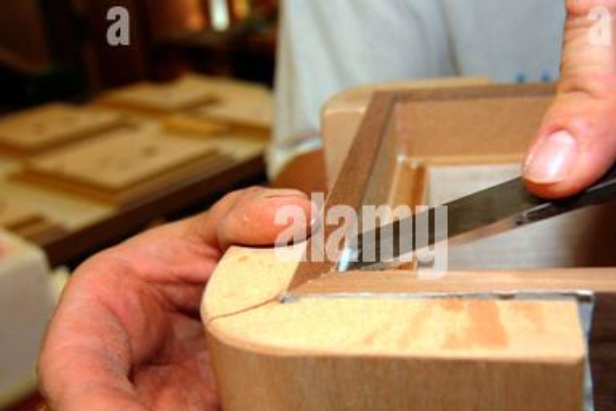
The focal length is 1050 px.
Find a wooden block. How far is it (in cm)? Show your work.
Position in the image: (392, 379)
Edge pixels: (212, 354), (578, 405)
Apparent size = √((578 - 212)² + (405 - 354)²) = 370 px
Actual size ≈ 8.5 cm
Distance from the camera = focal length × actual size / apparent size = 1050 × 8.5 / 370 = 24.1 cm
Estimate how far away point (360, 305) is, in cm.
25.2
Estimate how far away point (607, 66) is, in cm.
27.9
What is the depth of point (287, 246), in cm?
28.4
